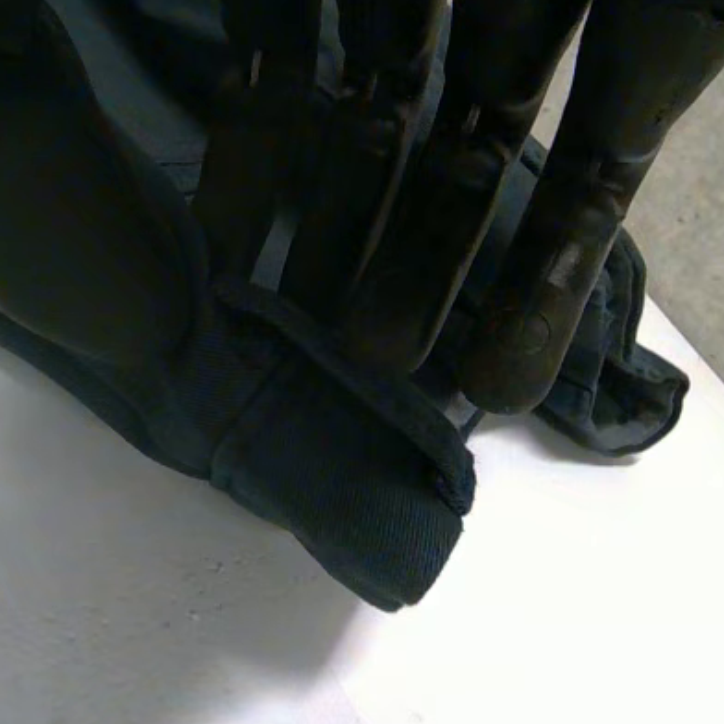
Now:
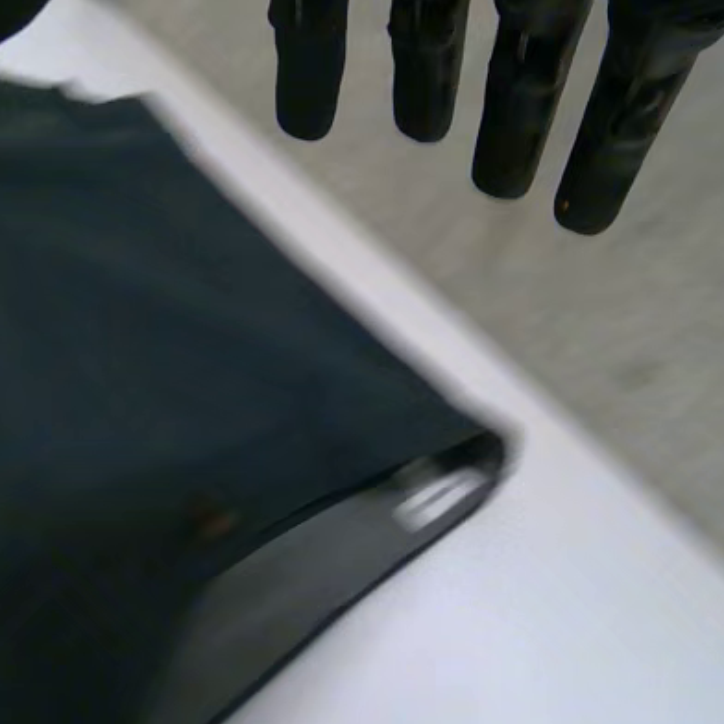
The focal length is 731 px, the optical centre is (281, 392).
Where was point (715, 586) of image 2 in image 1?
out of view
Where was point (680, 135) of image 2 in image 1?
out of view
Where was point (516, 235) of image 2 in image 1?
[671, 137]
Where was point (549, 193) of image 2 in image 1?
[720, 90]
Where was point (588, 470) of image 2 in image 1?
[711, 394]
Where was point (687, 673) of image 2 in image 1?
out of view
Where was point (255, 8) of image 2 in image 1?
out of view
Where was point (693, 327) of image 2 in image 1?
out of view
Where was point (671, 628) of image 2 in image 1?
out of view
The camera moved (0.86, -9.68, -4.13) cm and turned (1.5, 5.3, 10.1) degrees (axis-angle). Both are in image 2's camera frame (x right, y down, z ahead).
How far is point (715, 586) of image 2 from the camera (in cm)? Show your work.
Same point in image 1: out of view, so can't triangulate
Estimated depth: about 55.2 cm
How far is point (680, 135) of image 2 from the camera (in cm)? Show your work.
Same point in image 1: out of view, so can't triangulate
Estimated depth: about 57.4 cm
